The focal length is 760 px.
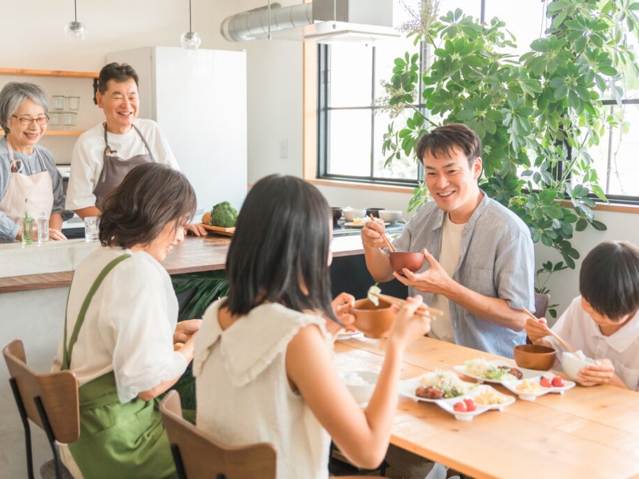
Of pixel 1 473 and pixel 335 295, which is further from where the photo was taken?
pixel 335 295

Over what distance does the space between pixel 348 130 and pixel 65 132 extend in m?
2.05

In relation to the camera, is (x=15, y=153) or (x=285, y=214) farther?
(x=15, y=153)

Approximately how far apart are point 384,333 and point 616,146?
7.89 feet

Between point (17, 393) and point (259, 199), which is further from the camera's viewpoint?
point (17, 393)

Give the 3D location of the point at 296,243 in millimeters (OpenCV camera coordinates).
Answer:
(-41, 6, 1354)

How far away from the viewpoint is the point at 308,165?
5.94 m

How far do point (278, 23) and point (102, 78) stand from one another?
191cm

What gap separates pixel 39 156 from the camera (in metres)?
3.43

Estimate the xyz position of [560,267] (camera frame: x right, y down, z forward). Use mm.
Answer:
(1208, 141, 3808)

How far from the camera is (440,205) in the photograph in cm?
256

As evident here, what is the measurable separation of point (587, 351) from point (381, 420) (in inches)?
39.9

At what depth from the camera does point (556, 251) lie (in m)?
3.91

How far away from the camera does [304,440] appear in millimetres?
1394

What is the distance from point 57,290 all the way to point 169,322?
0.94 m

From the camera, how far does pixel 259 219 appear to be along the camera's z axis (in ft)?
4.43

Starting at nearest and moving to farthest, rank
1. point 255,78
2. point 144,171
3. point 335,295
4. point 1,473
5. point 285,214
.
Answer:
1. point 285,214
2. point 144,171
3. point 1,473
4. point 335,295
5. point 255,78

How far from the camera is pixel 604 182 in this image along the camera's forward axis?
3893 mm

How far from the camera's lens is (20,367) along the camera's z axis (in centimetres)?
175

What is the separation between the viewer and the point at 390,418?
1.33m

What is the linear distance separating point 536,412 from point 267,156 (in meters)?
4.83

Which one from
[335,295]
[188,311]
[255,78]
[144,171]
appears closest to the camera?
[144,171]

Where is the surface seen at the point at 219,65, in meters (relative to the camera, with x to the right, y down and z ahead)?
(-0.72, -1.26, 5.53)
